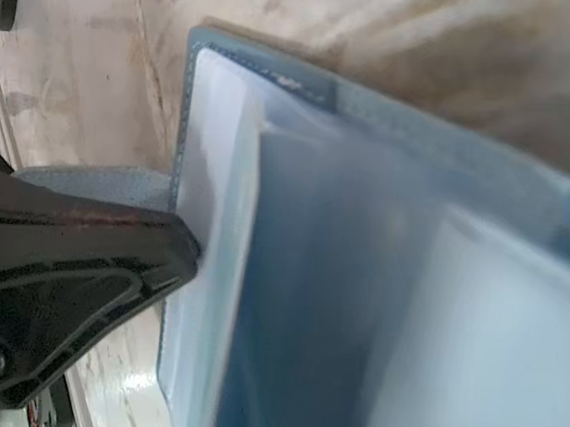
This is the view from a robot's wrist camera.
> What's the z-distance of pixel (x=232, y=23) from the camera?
approximately 13.0 cm
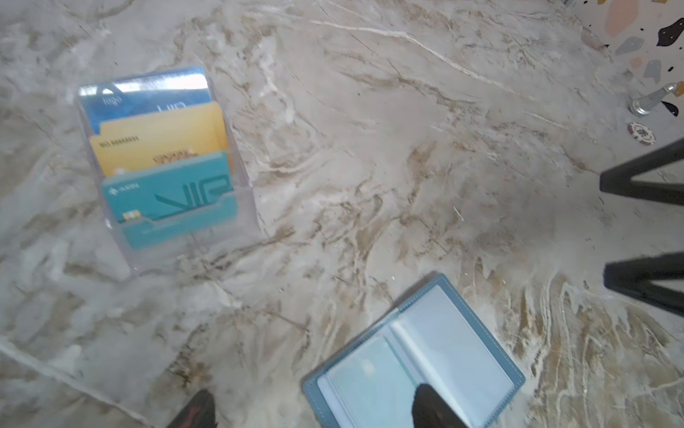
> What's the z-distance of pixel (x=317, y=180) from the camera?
approximately 30.8 cm
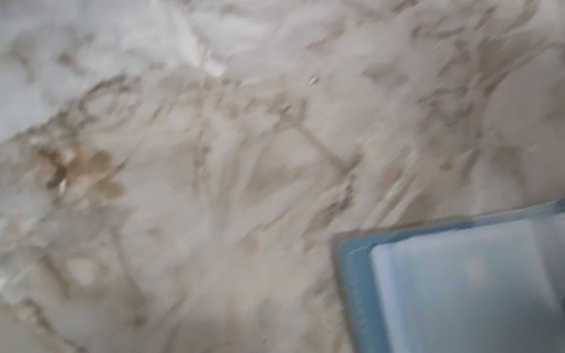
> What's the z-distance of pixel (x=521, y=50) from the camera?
approximately 20.8 cm
